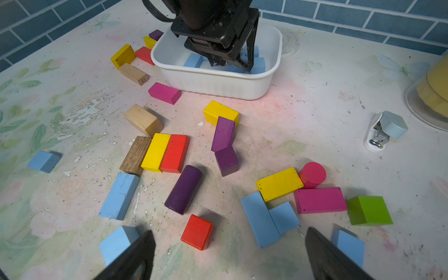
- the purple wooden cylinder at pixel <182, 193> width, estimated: 29 mm
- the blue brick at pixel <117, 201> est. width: 33 mm
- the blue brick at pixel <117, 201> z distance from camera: 226 mm
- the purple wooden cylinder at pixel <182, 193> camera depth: 214 mm
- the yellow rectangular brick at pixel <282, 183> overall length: 61 mm
